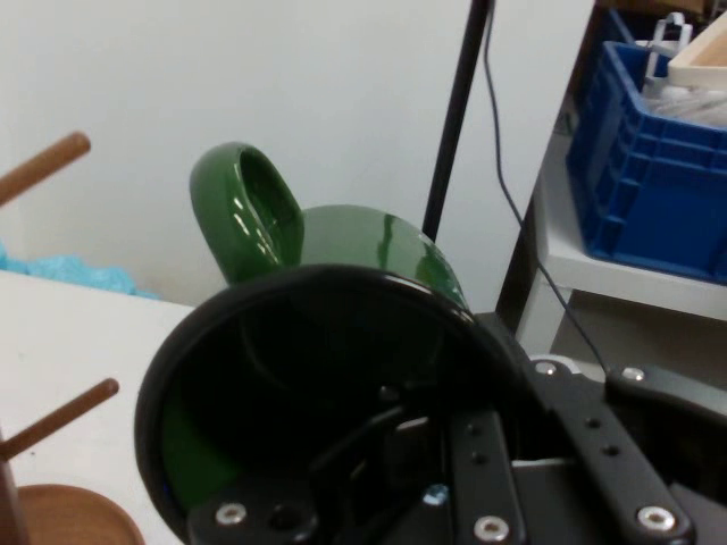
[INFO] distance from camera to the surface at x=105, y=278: 800 mm
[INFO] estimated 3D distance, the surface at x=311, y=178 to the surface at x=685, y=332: 773 mm
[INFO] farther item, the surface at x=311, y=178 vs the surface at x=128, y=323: the surface at x=311, y=178
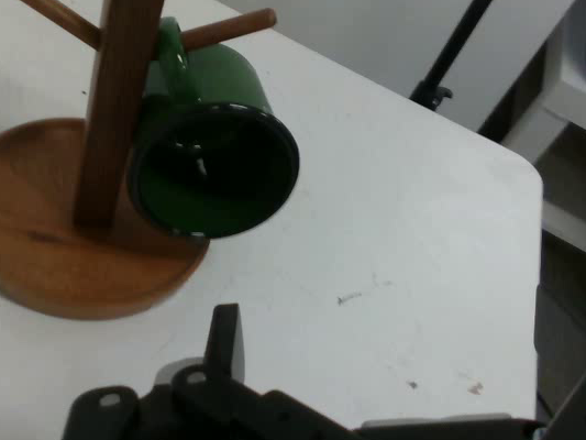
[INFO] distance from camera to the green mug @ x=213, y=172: 403 mm
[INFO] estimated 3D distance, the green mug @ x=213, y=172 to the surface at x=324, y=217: 117 mm
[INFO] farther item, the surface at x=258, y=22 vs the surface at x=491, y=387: the surface at x=491, y=387
